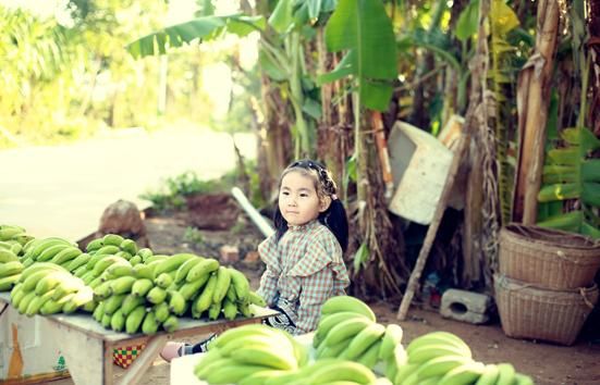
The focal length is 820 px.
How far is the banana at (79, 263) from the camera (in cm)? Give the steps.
Opposite edges: (68, 271), (89, 254)
True size ≈ 12.1 cm
Apparent size = √((89 − 68)² + (271 − 254)²) = 27 px
Distance = focal length × true size / apparent size = 820 × 12.1 / 27 = 367.5 cm
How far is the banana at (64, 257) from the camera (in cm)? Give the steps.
Opposite edges: (56, 264), (77, 247)
True size ≈ 12.4 cm
Apparent size = √((77 − 56)² + (264 − 247)²) = 27 px
Distance = focal length × true size / apparent size = 820 × 12.4 / 27 = 376.6 cm
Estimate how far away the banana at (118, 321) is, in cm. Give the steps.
Opposite edges: (120, 308), (115, 331)
True size ≈ 8.6 cm
Apparent size = √((120 − 115)² + (331 − 308)²) = 24 px
Distance = focal length × true size / apparent size = 820 × 8.6 / 24 = 293.8 cm
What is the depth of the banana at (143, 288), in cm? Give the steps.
Opposite edges: (131, 286), (153, 286)
True size ≈ 8.0 cm
Apparent size = 153 − 131 = 22 px
Distance = focal length × true size / apparent size = 820 × 8.0 / 22 = 298.2 cm
